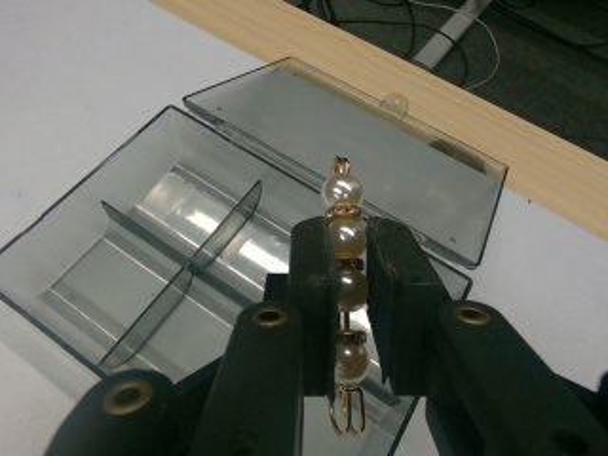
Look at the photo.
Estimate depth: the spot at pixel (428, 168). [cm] ~26.5 centimetres
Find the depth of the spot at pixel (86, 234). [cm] ~22.0 centimetres
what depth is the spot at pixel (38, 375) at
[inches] ~7.8 inches
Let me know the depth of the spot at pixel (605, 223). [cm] ~29.3 centimetres
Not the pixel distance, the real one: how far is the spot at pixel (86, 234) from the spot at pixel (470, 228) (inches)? ~8.1 inches
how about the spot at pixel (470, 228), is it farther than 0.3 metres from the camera No
